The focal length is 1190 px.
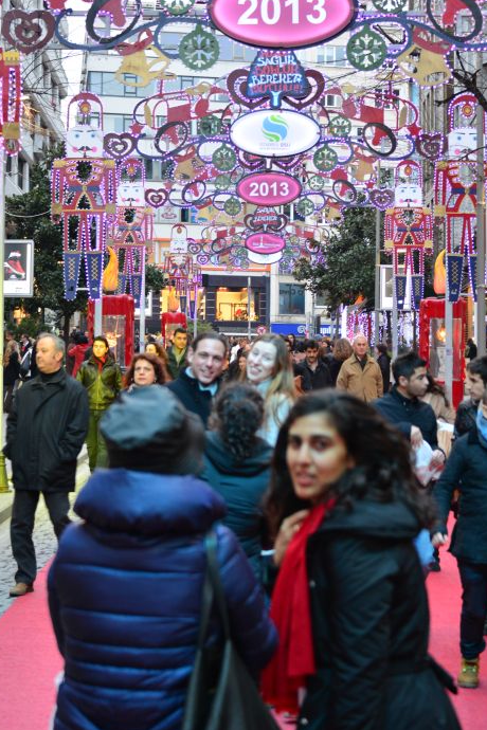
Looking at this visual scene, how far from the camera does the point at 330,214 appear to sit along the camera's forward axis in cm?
3018

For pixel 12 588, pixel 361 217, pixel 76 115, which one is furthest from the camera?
pixel 361 217

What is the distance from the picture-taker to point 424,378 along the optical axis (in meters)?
8.79

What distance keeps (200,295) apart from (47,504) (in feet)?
184

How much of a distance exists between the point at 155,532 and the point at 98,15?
426 inches

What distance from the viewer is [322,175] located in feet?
83.4

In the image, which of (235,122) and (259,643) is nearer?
(259,643)

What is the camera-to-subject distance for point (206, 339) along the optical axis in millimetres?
8141

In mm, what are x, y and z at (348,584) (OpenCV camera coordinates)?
(280, 583, 3185)

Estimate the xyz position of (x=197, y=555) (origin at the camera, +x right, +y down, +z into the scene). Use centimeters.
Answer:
(-12, 49, 307)

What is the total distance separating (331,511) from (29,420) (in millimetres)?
6000

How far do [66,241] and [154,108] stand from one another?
11.3ft

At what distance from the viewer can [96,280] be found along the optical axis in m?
22.4

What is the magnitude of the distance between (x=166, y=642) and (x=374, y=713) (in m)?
0.58

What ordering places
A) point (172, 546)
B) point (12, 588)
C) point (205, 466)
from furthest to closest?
point (12, 588) → point (205, 466) → point (172, 546)

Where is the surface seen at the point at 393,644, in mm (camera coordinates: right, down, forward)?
(408, 762, 3269)

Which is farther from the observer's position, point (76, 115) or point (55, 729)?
point (76, 115)

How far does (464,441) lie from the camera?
22.2 ft

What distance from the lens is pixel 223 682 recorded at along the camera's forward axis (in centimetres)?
300

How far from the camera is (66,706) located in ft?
10.5

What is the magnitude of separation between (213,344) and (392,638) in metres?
4.92

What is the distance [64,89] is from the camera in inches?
2218

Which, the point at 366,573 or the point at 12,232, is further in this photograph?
the point at 12,232
